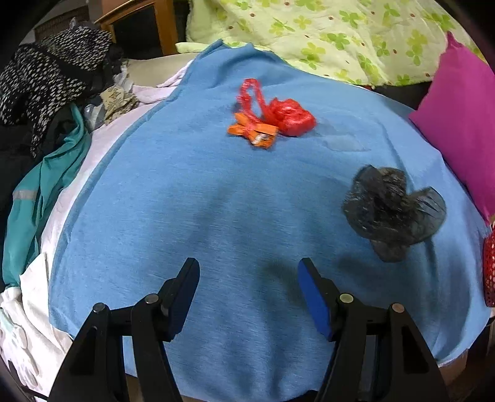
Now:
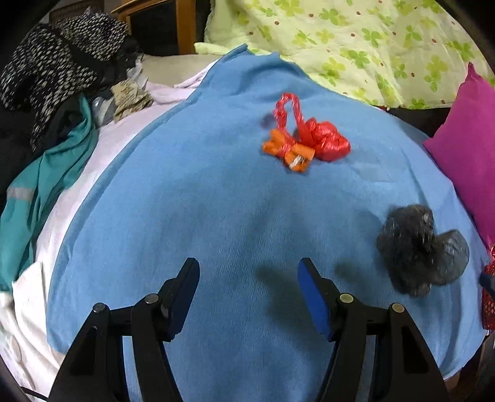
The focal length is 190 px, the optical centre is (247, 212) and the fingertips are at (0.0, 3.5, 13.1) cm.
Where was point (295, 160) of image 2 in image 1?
[257, 137]
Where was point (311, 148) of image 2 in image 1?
[274, 125]
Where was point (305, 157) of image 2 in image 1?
[269, 134]
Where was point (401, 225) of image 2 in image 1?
[366, 188]
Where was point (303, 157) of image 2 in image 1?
[266, 135]
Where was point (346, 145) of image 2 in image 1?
[308, 118]
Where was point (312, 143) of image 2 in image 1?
[275, 120]
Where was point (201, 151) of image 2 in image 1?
[176, 141]
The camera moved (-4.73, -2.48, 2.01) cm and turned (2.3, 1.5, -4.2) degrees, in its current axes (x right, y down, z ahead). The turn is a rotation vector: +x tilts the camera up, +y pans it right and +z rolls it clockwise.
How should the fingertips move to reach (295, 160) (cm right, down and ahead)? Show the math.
Match in image 1: (257, 137)
Lens distortion: small
With the camera's turn undone = (257, 137) rotated by (-2.3, -1.5, 4.2) degrees = (257, 147)
Disparity in x = 257 − 295 = -38 px
Pixels from centre = 257 − 247 = 10 px
Depth = (focal length × move right − pixels from centre × move ahead) ÷ disparity = (190 × (-4.73) − 10 × 2.01) ÷ (-38) = (-898.7 − 20.1) ÷ (-38) = -918.8 ÷ (-38) = 24.2 cm
Right of the camera ≈ 6.5 cm
Down from the camera ≈ -6.9 cm
Offset = (right, down, depth) − fingertips = (6.5, -6.9, 24.2) − (0.0, 3.5, 13.1) = (6.5, -10.4, 11.1) cm
Between the fingers? no
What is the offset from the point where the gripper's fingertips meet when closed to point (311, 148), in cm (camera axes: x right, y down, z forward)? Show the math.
Match in image 1: (274, 125)
Lens distortion: small
With the camera's turn undone = (274, 125) rotated by (-2.3, -1.5, 4.2) degrees = (274, 136)
Disparity in x = 274 − 311 = -37 px
Pixels from centre = 274 − 247 = 27 px
Depth = (focal length × move right − pixels from centre × move ahead) ÷ disparity = (190 × (-4.73) − 27 × 2.01) ÷ (-37) = (-898.7 − 54.27) ÷ (-37) = -952.97 ÷ (-37) = 25.8 cm
Right of the camera ≈ 9.4 cm
Down from the camera ≈ -9.4 cm
Offset = (right, down, depth) − fingertips = (9.4, -9.4, 25.8) − (0.0, 3.5, 13.1) = (9.4, -12.9, 12.7) cm
Between the fingers? no
